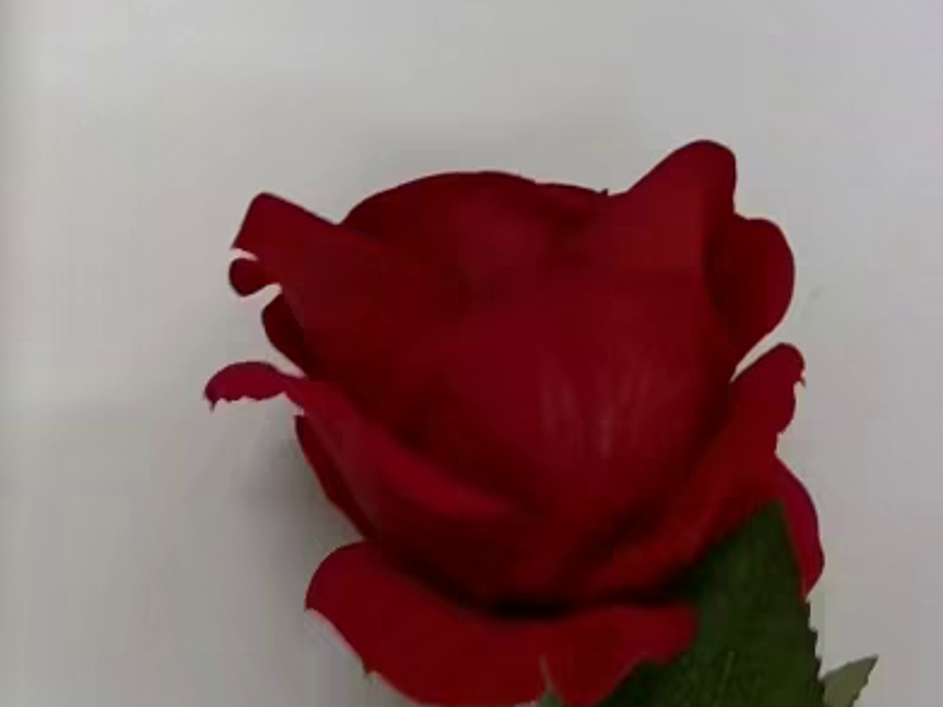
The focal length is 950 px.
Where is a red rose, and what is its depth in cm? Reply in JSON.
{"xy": [526, 440], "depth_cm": 11.0}
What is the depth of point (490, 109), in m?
0.186
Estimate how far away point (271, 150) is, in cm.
18.1
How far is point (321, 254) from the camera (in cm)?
12.1
